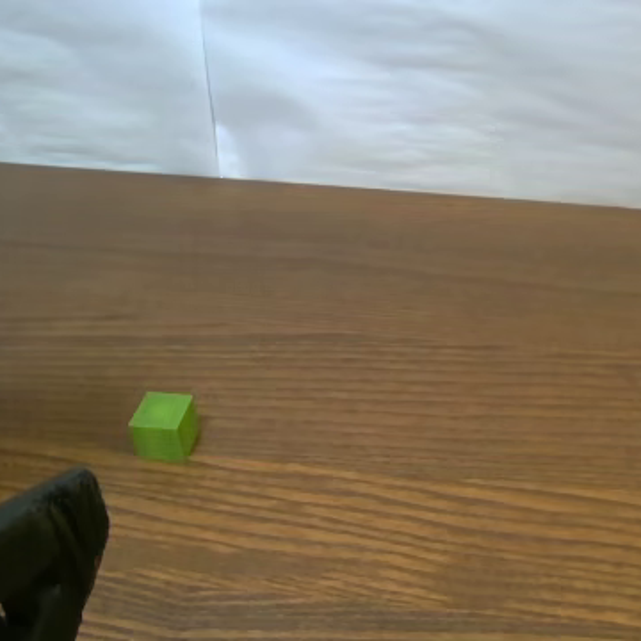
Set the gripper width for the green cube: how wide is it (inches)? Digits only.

1.5

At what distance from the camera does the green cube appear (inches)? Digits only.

12.2

